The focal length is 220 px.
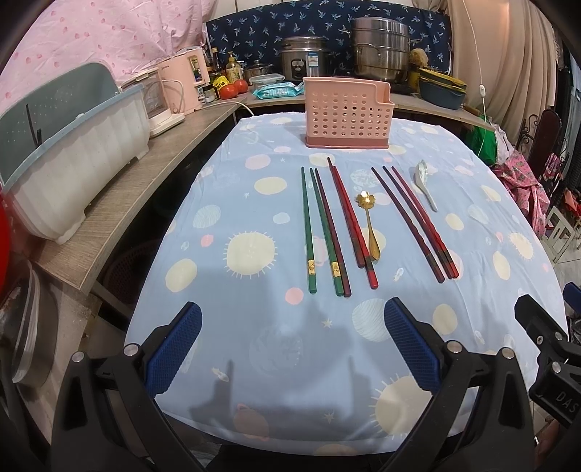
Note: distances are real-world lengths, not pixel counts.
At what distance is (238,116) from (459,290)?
80.5 centimetres

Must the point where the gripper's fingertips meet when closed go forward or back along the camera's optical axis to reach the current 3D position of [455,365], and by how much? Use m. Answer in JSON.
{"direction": "back", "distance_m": 0.079}

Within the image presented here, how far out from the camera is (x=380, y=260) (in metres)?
0.246

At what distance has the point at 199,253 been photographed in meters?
0.271

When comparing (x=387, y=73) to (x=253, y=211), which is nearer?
(x=253, y=211)

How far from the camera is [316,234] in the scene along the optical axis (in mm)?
280

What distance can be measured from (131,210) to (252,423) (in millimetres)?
329

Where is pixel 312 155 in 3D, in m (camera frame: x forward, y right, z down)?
(0.407, 0.040, -0.153)

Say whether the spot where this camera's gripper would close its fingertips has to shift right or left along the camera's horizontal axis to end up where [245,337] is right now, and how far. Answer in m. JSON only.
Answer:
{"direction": "left", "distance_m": 0.044}

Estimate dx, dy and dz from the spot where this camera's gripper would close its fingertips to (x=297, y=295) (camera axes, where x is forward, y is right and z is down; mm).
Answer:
(95, 6, 28)

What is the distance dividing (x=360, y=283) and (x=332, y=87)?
0.341m

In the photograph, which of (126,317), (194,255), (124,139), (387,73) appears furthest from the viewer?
(387,73)

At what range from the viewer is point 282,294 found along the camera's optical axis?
227mm

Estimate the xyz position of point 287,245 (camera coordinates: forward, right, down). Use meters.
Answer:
(0.271, -0.005, 0.012)

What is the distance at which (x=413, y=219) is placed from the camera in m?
0.283

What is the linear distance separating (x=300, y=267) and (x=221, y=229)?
0.124 meters

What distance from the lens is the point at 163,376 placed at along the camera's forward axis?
63 millimetres

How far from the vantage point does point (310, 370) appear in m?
0.172

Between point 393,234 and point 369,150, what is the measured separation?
23.5 centimetres

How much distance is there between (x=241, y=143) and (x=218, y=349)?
0.433m

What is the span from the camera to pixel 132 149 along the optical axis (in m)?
0.381

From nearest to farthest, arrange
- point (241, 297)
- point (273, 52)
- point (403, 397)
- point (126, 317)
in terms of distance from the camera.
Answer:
point (403, 397) → point (241, 297) → point (126, 317) → point (273, 52)

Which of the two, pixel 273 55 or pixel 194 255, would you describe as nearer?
pixel 194 255

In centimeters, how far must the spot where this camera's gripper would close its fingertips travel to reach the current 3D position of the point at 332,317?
9.7

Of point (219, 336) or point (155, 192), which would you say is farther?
point (155, 192)

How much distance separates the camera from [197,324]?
102 millimetres

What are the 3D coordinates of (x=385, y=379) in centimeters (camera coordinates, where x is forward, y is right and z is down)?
(15.7, 8.5, 13.0)
